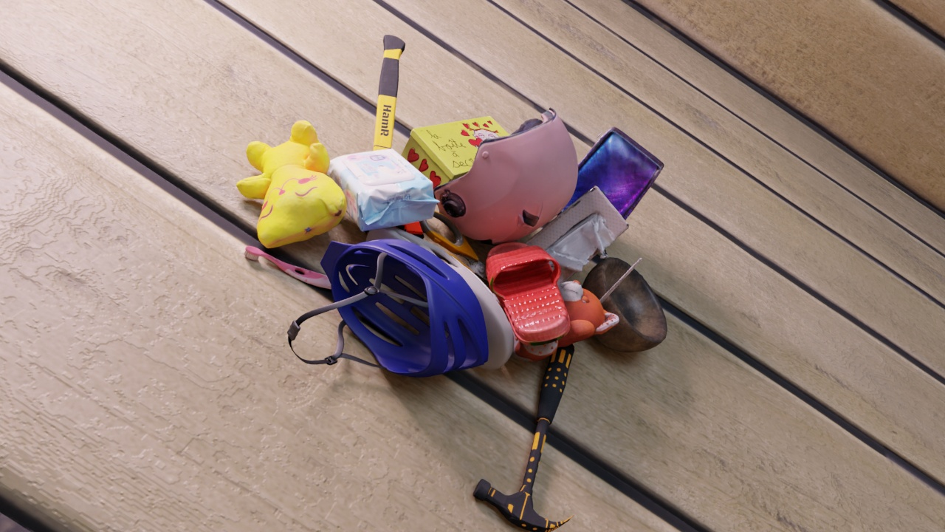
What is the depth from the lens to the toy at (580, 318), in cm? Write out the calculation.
Opposite edges: (578, 281), (520, 356)
Actual size across the view: about 13.9 cm
Size in the image = sqrt((578 - 520)^2 + (356 - 281)^2) = 95 px
Focal length: about 680 px
Depth = focal length * actual size / size in the image = 680 * 13.9 / 95 = 99.5 cm
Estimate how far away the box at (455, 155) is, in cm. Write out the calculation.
Opposite edges: (426, 176), (492, 117)
Actual size across the view: about 16.1 cm
Size in the image = sqrt((492 - 426)^2 + (176 - 117)^2) = 89 px
Depth = focal length * actual size / size in the image = 680 * 16.1 / 89 = 123.0 cm
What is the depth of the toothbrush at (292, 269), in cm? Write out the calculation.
Opposite edges: (244, 251), (330, 285)
Actual size across the view: about 12.3 cm
Size in the image = sqrt((330 - 244)^2 + (285 - 251)^2) = 92 px
Depth = focal length * actual size / size in the image = 680 * 12.3 / 92 = 90.9 cm
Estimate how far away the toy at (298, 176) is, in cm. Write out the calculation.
Opposite edges: (256, 141), (299, 242)
Actual size across the view: about 15.5 cm
Size in the image = sqrt((299 - 256)^2 + (242 - 141)^2) = 110 px
Depth = focal length * actual size / size in the image = 680 * 15.5 / 110 = 95.8 cm
